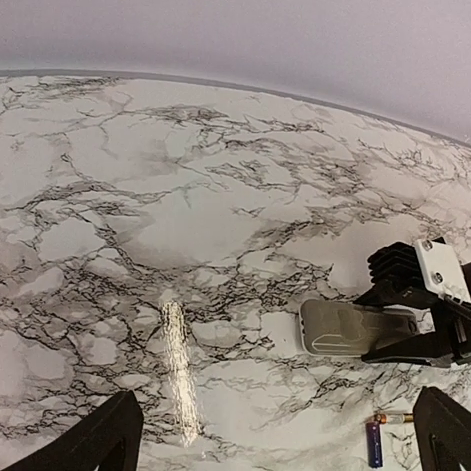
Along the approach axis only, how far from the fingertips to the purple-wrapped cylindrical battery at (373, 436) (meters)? 0.094 meters
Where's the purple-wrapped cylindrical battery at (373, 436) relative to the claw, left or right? right
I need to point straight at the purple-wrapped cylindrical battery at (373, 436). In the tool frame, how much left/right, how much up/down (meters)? 0.084 meters right, 0.170 meters down
